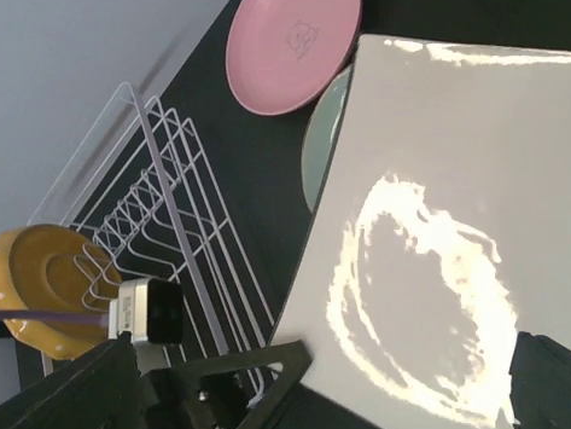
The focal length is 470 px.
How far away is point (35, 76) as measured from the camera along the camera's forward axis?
63.0 cm

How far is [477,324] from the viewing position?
0.223 metres

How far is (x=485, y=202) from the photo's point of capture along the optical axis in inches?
8.69

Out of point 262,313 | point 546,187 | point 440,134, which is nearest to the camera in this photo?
point 546,187

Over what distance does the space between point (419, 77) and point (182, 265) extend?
17.61 inches

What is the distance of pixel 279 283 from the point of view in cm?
50.7

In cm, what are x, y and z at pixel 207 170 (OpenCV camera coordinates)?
(-10.1, -5.7, 61.9)

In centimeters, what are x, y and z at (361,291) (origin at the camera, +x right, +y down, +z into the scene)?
(4.2, 4.3, 26.2)

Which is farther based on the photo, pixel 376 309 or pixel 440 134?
pixel 376 309

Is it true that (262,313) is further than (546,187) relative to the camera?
Yes

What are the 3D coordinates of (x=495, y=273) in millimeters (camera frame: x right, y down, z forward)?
(99, 28, 218)

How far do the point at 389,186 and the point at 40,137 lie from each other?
24.67 inches

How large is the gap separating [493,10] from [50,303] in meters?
0.552

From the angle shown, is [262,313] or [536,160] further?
[262,313]

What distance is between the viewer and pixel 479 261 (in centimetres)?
22.2

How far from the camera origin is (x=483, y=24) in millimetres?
391

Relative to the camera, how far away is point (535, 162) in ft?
0.680

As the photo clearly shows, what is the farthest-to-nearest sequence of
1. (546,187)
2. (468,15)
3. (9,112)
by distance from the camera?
(9,112) > (468,15) > (546,187)

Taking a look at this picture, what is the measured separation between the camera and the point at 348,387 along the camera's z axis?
262 mm

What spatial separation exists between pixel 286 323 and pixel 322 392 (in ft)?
0.148

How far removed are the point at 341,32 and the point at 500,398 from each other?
39.5 cm

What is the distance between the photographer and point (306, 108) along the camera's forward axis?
51.7cm

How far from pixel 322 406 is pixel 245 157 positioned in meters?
0.289
